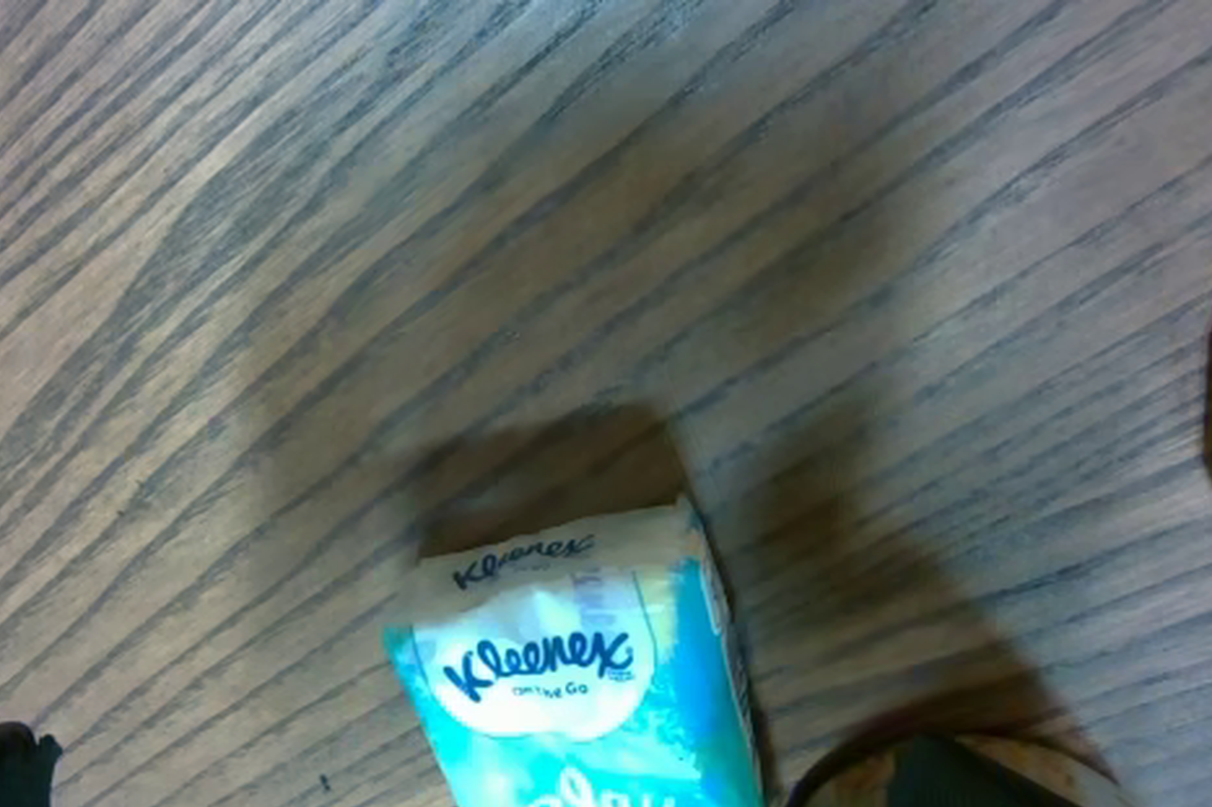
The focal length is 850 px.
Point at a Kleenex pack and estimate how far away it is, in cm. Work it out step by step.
Location: (559, 644)
Edge pixels: (447, 778), (742, 707)
Size in the image = √((742 − 447)² + (778 − 707)²) = 303 px
True size ≈ 4.9 cm
Distance from the camera = focal length × true size ÷ size in the image = 850 × 4.9 ÷ 303 = 13.7 cm
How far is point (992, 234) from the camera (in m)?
0.122
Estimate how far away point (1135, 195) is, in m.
0.118
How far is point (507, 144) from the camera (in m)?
0.128
